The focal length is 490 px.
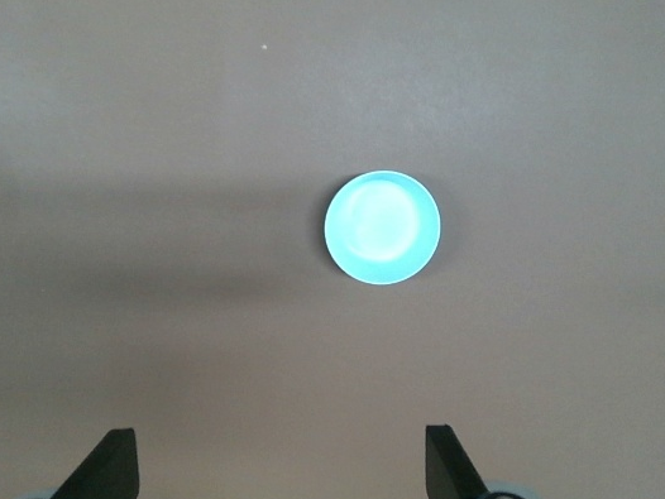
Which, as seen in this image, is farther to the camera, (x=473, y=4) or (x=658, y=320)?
(x=658, y=320)

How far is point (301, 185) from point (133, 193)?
0.19 metres

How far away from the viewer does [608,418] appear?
60.4 centimetres

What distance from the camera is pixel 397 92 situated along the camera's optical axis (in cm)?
51.6

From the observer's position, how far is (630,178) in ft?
1.77

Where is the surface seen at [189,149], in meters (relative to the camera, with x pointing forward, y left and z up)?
(0.525, 0.155, 0.108)

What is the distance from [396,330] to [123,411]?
0.35 meters

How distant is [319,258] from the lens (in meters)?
0.56

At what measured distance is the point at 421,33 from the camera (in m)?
0.50

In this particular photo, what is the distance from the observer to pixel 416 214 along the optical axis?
0.53m

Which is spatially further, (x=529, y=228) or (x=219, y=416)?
(x=219, y=416)

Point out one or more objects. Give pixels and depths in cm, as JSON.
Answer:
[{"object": "blue bowl", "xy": [383, 229], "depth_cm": 54.4}]

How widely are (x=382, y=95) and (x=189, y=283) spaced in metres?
0.30

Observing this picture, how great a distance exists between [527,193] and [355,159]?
0.629ft

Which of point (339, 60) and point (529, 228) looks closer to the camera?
point (339, 60)

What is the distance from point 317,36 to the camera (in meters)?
0.50

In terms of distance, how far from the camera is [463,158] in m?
0.53

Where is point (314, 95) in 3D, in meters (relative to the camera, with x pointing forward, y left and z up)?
(0.515, 0.020, 0.162)
